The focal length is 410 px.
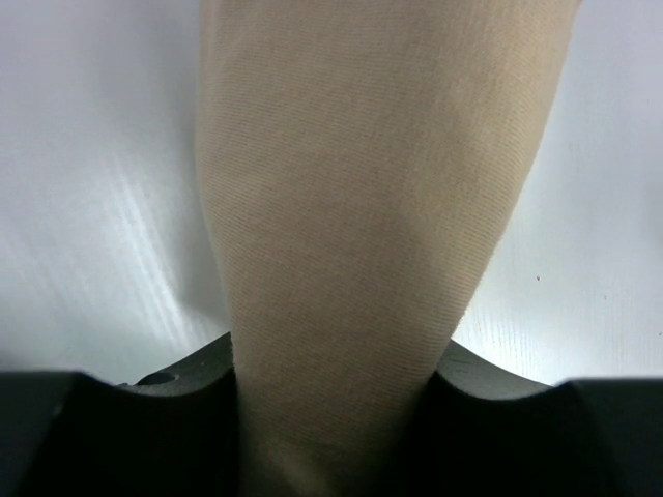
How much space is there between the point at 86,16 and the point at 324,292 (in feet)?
0.616

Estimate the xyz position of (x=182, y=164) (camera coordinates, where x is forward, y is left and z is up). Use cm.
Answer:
(21.2, 8.1, 4.5)

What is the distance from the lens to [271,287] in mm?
87

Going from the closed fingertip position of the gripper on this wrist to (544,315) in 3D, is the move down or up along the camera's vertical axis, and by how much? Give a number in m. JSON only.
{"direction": "down", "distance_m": 0.035}

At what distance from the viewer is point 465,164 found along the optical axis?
0.272ft

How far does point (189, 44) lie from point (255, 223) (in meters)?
0.153

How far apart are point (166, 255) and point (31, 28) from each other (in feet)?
0.386

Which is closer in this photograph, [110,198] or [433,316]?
[433,316]

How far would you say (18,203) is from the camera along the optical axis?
0.636 ft

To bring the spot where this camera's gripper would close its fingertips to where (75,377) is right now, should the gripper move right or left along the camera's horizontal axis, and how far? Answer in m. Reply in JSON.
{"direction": "left", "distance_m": 0.022}

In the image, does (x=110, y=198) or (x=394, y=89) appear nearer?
(x=394, y=89)

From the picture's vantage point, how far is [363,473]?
0.293ft

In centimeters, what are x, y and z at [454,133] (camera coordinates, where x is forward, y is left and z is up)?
(8.2, -2.4, 2.4)

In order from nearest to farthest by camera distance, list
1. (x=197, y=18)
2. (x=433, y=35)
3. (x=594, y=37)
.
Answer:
(x=433, y=35), (x=197, y=18), (x=594, y=37)

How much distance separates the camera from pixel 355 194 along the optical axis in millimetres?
83

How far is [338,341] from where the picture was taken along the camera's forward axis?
0.084 m

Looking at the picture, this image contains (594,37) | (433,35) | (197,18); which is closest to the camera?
(433,35)

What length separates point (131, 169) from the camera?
0.205 metres

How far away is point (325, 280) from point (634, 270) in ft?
1.230

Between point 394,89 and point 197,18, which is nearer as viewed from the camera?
point 394,89

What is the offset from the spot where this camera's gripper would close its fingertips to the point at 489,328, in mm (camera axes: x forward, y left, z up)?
(166, -120, -43)

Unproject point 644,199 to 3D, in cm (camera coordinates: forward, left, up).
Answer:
(32.9, -25.2, 4.2)

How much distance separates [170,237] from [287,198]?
0.155 metres

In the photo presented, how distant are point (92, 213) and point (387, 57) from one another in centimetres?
18.4

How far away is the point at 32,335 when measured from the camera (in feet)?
0.698

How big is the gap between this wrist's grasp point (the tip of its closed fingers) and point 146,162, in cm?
12.9

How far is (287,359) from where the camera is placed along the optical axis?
85 millimetres
